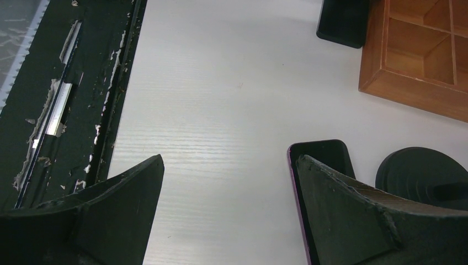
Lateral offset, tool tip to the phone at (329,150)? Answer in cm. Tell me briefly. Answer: I'd say 11.3 cm right.
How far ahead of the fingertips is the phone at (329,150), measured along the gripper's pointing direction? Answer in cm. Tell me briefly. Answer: 7.7 cm along the approach axis.
